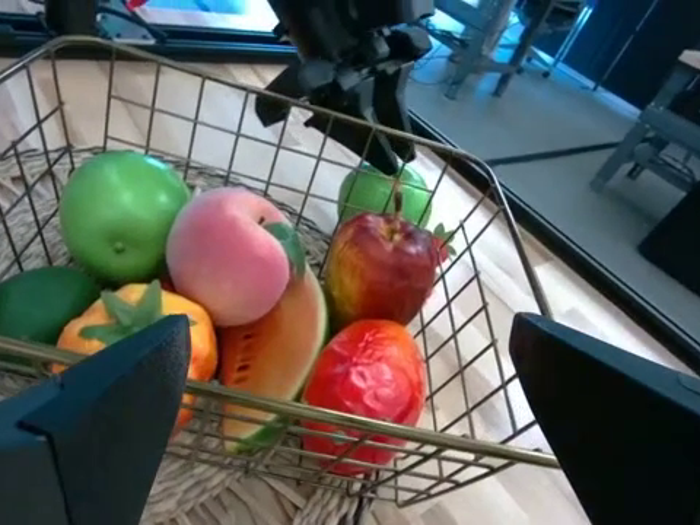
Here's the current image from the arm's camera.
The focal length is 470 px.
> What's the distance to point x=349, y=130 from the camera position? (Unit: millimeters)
~354 mm
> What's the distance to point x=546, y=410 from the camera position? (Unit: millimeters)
~98 mm
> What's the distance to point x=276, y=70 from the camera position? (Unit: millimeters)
~686 mm
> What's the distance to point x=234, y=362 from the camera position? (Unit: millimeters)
~253 mm
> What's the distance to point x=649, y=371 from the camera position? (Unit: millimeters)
~81 mm
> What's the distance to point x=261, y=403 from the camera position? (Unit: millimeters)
~145 mm
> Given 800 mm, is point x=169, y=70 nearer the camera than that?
yes
